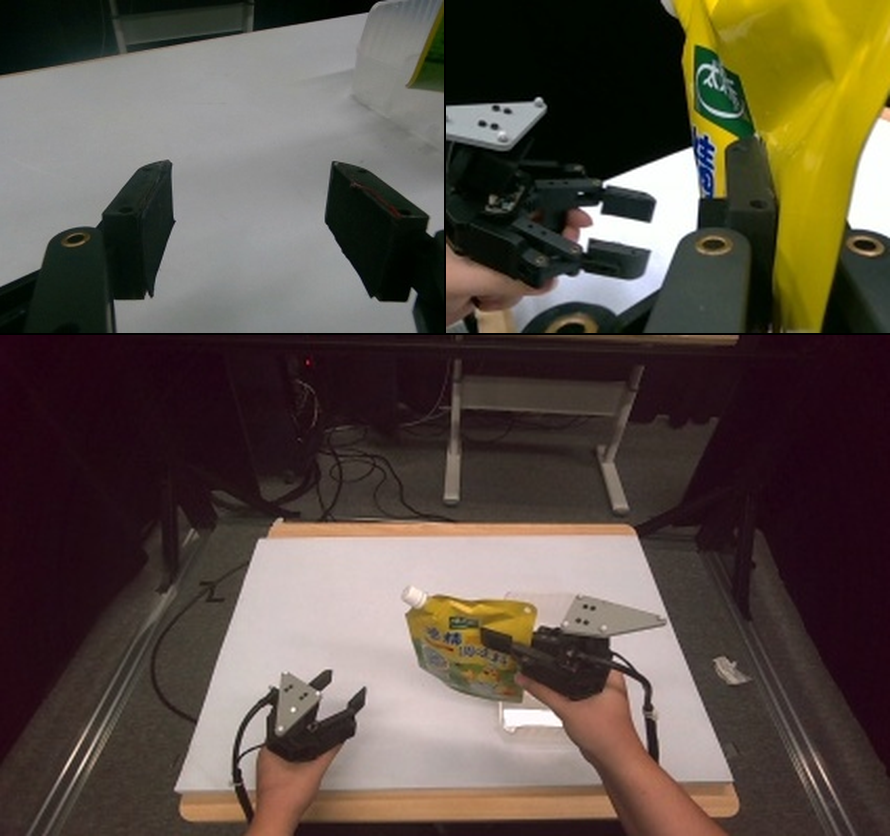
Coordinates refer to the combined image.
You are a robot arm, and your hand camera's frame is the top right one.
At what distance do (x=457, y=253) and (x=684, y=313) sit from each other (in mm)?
275

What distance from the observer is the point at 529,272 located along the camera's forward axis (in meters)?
0.279

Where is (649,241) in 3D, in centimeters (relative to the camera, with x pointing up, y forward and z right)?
(-7.5, 46.2, -1.7)

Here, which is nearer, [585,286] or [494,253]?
[494,253]

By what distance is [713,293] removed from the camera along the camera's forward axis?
0.062 meters

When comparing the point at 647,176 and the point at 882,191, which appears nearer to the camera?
the point at 882,191

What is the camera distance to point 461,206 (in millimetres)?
291

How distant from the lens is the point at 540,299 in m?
0.426

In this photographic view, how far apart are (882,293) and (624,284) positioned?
0.376 m

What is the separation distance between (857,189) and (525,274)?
13.56 inches

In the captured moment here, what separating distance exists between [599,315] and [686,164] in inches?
20.13

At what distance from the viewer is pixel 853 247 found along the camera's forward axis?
0.071 m

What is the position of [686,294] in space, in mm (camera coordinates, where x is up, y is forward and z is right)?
(-18, 62, 3)

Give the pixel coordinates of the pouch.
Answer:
[804,33]

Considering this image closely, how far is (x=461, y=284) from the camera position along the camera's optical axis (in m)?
0.306

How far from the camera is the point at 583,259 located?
293 millimetres

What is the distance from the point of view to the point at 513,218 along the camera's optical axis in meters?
0.298

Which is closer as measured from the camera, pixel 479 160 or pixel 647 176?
pixel 479 160
